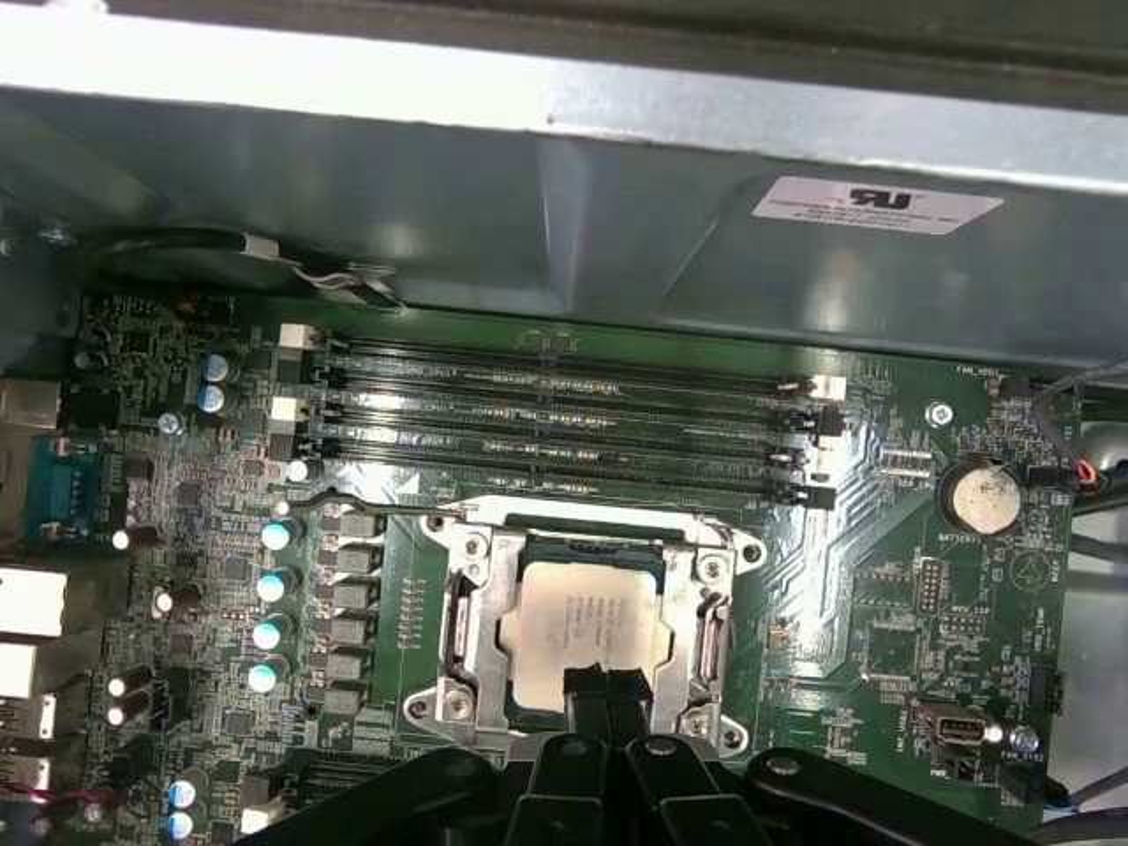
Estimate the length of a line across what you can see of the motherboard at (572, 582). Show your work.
Actual span ≈ 28.9 cm
Opposite edges: (68, 566), (1064, 598)
Span in pixels = √((1064 - 68)² + (598 - 566)²) = 997 px
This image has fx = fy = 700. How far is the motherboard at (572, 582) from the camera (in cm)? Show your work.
Depth = focal length × actual span / span in pixels = 700 × 28.9 / 997 = 20.3 cm
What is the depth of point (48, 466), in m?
0.202
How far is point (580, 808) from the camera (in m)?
0.090
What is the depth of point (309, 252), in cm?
17.6
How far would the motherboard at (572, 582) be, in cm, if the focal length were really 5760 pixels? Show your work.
Depth = focal length × actual span / span in pixels = 5760 × 28.9 / 997 = 167.0 cm
